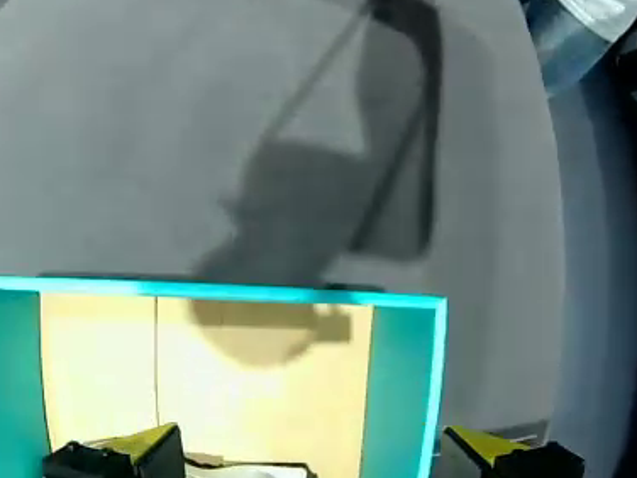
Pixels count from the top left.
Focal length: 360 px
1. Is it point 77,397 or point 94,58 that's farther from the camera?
Point 94,58 is deeper.
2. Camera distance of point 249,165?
Point 249,165 sits about 356 millimeters away.
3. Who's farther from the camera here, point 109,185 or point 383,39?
Point 383,39 is the farther one.
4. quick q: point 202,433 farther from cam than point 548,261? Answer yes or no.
No.
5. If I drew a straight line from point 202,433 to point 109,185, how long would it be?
They're about 271 millimeters apart.
